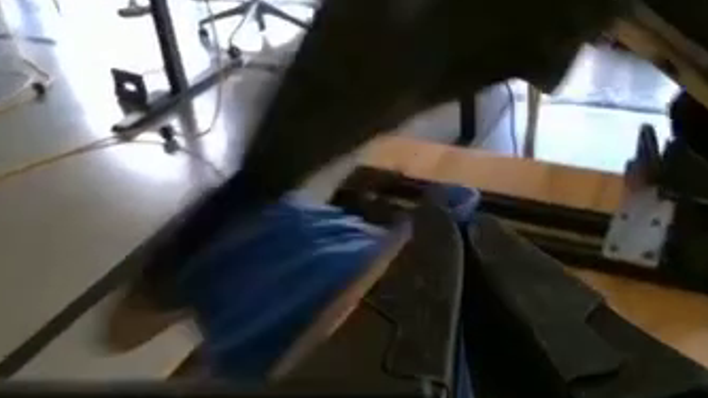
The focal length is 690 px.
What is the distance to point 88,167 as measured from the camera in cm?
282.4

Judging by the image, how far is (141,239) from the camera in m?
2.351

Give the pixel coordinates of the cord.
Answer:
[20,171]

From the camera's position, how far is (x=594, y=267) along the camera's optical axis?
2.198ft

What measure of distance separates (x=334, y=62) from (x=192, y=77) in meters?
3.449

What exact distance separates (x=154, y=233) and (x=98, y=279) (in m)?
0.267

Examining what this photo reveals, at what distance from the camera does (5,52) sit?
4.111 metres

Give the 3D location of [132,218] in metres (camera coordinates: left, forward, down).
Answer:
(0.777, 2.475, 0.062)

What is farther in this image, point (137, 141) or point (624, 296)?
point (137, 141)

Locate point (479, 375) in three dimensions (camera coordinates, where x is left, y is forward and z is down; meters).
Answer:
(-0.017, 0.093, 0.023)

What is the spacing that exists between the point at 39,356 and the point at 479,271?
2.062m

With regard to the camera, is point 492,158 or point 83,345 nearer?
point 492,158

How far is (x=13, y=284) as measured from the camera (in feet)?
7.221

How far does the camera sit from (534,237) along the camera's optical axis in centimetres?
70.5

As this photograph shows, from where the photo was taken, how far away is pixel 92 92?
136.72 inches

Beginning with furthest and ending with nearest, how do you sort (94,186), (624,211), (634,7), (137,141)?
(137,141), (94,186), (624,211), (634,7)

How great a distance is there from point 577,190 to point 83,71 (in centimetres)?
348.3

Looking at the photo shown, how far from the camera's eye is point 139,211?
8.200 ft
